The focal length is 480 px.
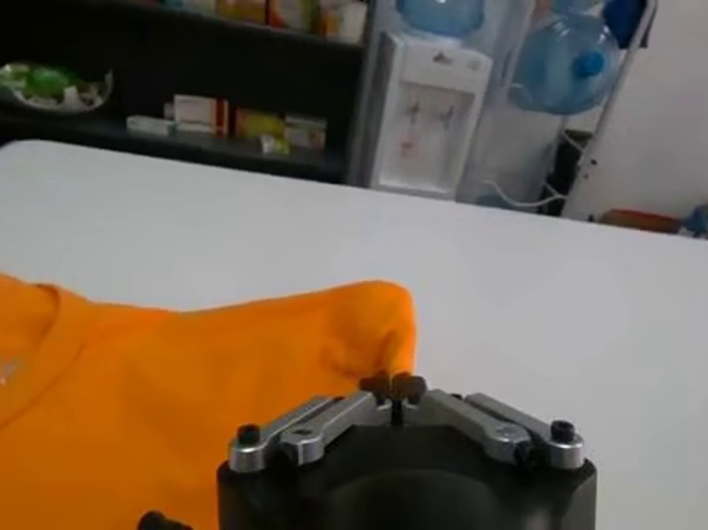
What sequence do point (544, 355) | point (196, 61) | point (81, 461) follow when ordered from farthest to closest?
point (196, 61), point (544, 355), point (81, 461)

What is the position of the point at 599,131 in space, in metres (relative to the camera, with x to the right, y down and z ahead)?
(0.771, -0.418, 1.477)

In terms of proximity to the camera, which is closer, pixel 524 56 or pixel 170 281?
pixel 170 281

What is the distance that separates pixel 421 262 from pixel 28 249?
326 mm

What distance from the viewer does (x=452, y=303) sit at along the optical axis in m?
0.404

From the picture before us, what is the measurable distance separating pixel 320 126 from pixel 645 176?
136.7cm

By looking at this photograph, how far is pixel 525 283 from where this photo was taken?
453 mm

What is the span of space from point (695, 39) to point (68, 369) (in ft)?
7.098

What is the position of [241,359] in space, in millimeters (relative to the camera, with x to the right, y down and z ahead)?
(-66, 56, 282)

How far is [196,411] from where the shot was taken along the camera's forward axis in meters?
0.272

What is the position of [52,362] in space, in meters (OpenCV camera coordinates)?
(-0.168, 0.054, 0.267)

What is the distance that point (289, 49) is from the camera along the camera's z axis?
159.9 centimetres

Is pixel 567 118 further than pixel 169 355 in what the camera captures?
Yes

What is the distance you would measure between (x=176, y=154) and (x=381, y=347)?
148.8 centimetres

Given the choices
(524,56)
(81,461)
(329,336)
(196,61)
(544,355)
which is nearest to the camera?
(81,461)

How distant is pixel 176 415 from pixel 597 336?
33.5 centimetres

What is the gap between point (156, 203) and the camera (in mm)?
464

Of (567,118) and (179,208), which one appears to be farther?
(567,118)

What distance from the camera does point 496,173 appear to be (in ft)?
6.205

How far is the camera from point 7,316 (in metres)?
0.282

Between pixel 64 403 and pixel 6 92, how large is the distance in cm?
157.2

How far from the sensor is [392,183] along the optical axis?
1.534 meters

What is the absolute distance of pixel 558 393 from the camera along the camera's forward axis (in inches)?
12.98
